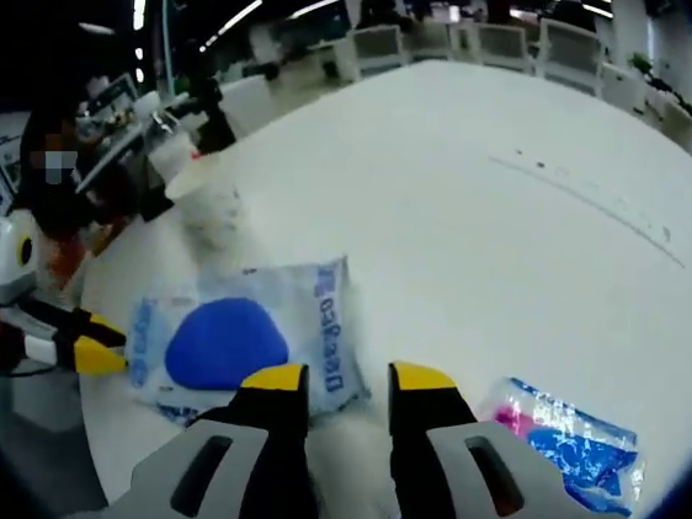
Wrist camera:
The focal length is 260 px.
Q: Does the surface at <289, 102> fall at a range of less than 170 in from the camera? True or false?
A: True.
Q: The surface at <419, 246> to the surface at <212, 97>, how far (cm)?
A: 57 cm.
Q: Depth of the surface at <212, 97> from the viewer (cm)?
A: 46 cm.
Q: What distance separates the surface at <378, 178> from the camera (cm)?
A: 27 cm.
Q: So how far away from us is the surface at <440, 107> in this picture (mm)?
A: 372 mm.
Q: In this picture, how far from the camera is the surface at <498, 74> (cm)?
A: 50 cm.
